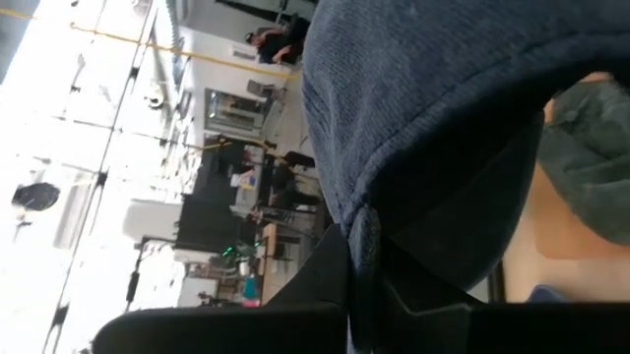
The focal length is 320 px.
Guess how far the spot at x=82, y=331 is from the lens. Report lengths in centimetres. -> 307 cm
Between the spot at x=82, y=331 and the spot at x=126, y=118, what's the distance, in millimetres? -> 2244 mm
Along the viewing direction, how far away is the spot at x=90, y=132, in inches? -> 133 in
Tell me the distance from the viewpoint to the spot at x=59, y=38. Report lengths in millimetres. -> 3333 mm
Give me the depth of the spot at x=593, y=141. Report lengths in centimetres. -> 38 cm
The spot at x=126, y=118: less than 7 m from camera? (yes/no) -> Yes
